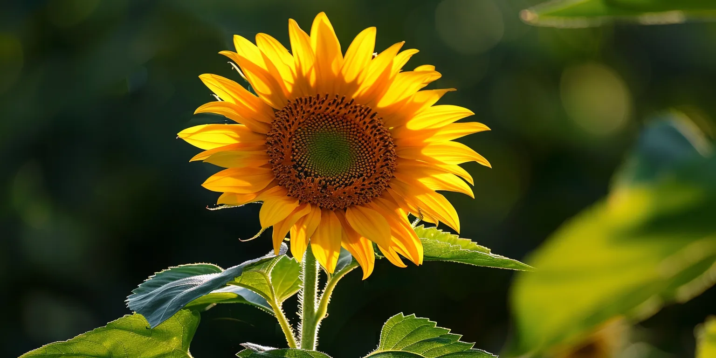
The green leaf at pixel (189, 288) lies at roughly 504 mm from the camera.
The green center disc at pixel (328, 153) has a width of 29 mm.
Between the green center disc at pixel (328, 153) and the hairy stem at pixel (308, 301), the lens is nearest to the hairy stem.
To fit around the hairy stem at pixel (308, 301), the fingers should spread 8 mm.
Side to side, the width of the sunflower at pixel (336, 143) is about 168 mm.
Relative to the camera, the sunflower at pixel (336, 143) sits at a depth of 626 mm.
